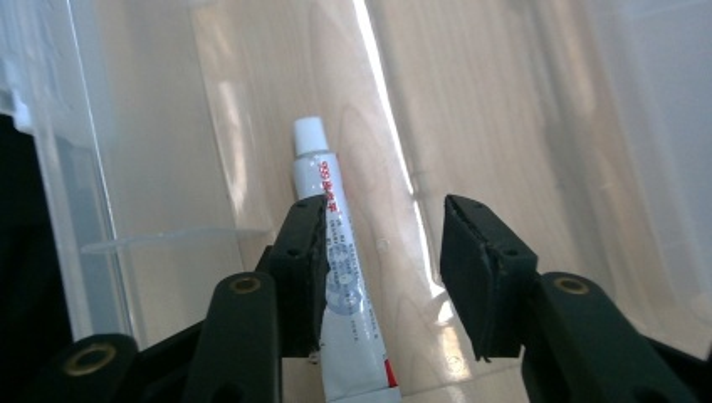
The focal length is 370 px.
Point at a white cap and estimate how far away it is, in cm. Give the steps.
Location: (309, 138)
Edges: (294, 138), (322, 132)
Apparent size = sqrt((322 - 294)**2 + (138 - 132)**2) = 29 px
Physical size ~ 1.3 cm
Depth = focal length * physical size / apparent size = 370 * 1.3 / 29 = 16.6 cm
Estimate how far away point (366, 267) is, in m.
0.178
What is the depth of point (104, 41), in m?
0.184
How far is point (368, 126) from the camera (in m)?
0.185
